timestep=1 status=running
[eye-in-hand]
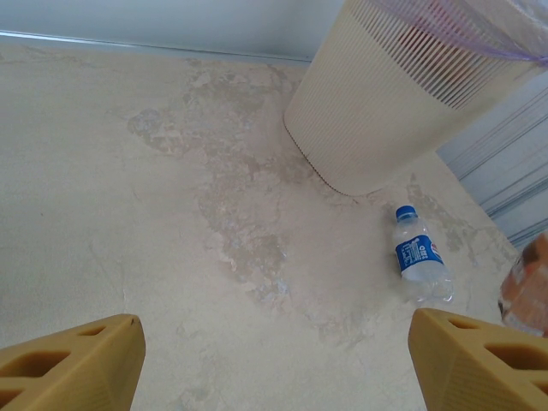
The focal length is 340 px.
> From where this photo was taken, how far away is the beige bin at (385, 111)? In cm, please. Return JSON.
{"estimate_cm": 40.8}
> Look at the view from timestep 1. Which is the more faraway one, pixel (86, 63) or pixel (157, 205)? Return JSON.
{"estimate": "pixel (86, 63)"}
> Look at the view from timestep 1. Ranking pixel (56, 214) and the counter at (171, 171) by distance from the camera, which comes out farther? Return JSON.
{"estimate": "counter at (171, 171)"}
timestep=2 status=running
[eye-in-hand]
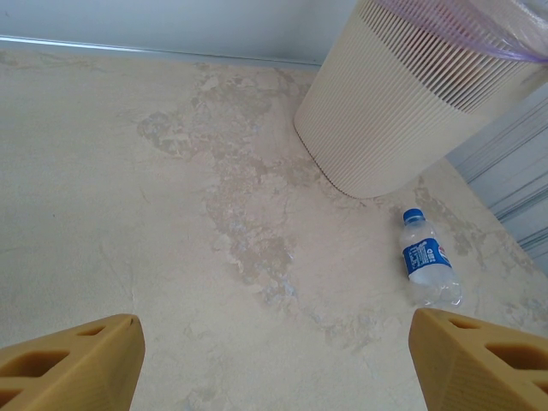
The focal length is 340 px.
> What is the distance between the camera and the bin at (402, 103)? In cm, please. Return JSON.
{"estimate_cm": 39.5}
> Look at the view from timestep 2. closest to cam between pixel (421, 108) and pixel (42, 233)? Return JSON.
{"estimate": "pixel (42, 233)"}
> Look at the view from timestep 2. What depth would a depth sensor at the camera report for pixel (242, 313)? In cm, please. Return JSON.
{"estimate_cm": 34.3}
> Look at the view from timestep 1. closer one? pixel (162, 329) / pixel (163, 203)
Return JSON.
{"estimate": "pixel (162, 329)"}
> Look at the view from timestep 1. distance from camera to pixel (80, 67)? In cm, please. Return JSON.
{"estimate_cm": 43.1}
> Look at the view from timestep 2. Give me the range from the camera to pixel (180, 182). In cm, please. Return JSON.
{"estimate_cm": 40.2}
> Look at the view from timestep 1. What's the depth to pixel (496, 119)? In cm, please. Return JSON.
{"estimate_cm": 73.1}
